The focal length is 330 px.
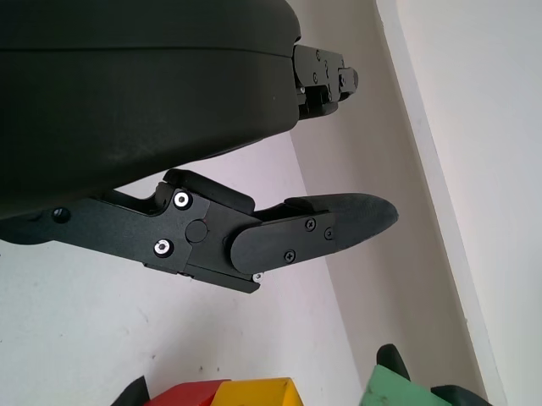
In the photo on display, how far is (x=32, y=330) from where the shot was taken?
0.126 meters
